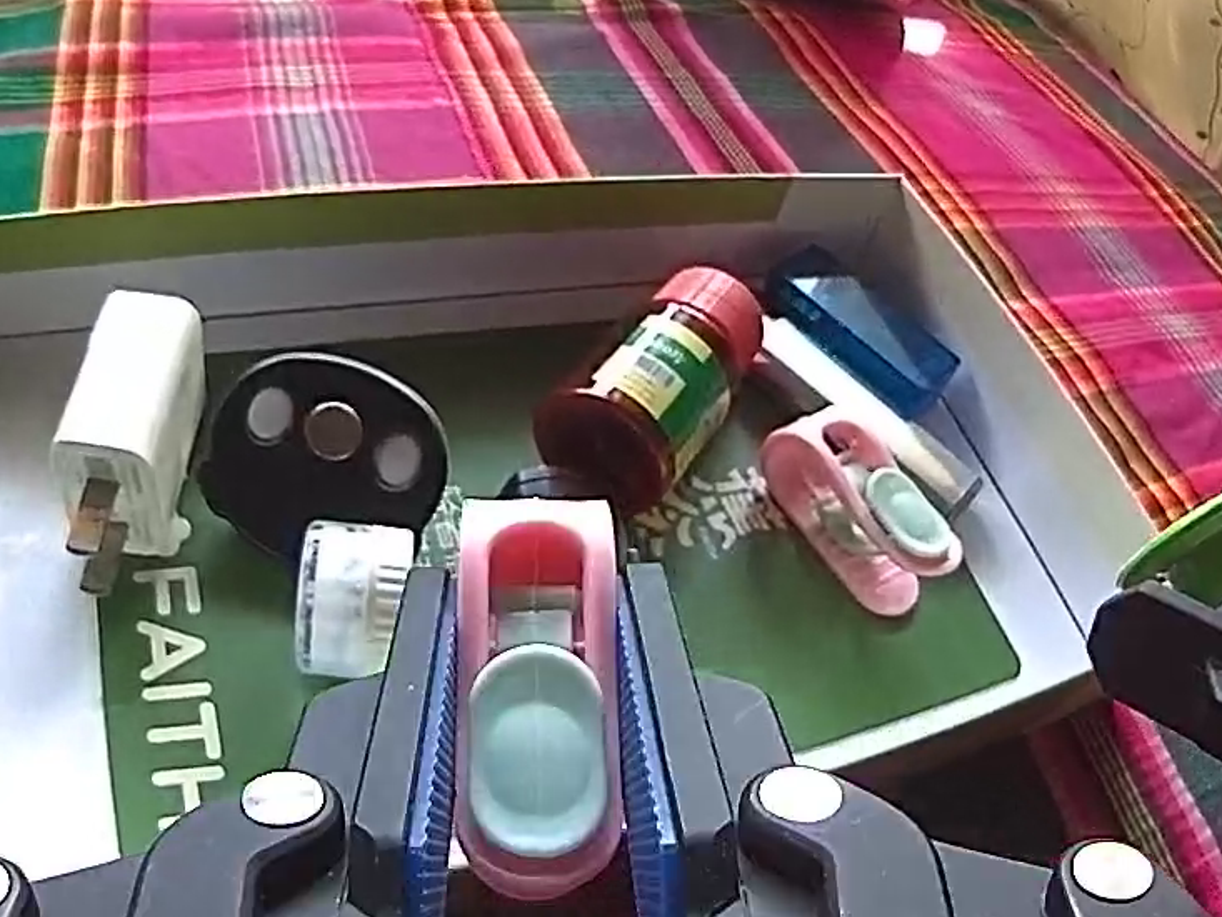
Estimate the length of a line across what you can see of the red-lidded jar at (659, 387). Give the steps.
Real span: about 2.7 cm
Opposite edges: (617, 346), (711, 439)
Span in pixels = sqrt((711 - 617)^2 + (439 - 346)^2) = 132 px
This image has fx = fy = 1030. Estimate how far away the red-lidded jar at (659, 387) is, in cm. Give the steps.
Depth = focal length * real span / span in pixels = 1030 * 2.7 / 132 = 21.1 cm
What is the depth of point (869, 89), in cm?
38.9
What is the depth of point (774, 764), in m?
0.084
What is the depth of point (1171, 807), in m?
0.182
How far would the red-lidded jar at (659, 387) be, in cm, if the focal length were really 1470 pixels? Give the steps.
Depth = focal length * real span / span in pixels = 1470 * 2.7 / 132 = 30.1 cm
